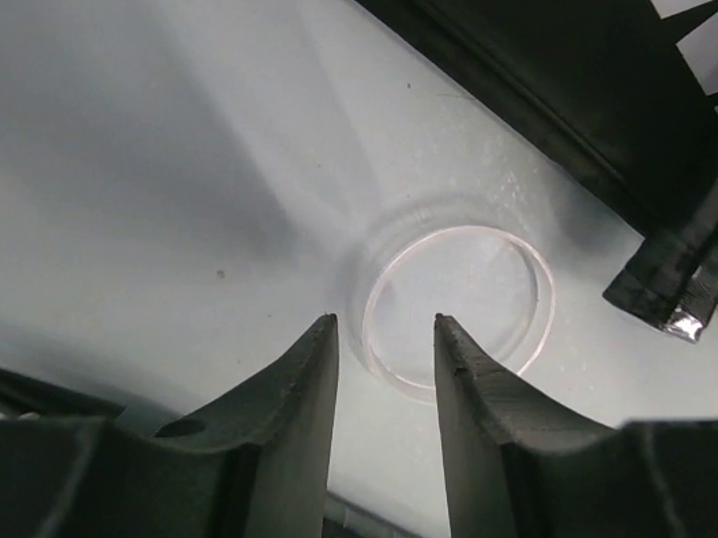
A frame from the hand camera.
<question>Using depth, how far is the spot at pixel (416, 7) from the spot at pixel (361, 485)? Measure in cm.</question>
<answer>16.0 cm</answer>
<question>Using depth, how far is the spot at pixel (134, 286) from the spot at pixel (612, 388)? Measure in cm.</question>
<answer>17.5 cm</answer>
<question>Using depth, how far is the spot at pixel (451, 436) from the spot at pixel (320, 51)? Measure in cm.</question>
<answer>10.0 cm</answer>
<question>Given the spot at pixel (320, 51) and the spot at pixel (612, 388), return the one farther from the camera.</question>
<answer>The spot at pixel (612, 388)</answer>
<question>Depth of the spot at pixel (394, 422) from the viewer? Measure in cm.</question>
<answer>18.9 cm</answer>
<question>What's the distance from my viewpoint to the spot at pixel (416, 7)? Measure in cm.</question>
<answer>13.0 cm</answer>
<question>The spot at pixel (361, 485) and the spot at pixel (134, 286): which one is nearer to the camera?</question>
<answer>The spot at pixel (134, 286)</answer>
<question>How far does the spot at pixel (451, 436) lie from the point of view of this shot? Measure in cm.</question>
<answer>11.3 cm</answer>
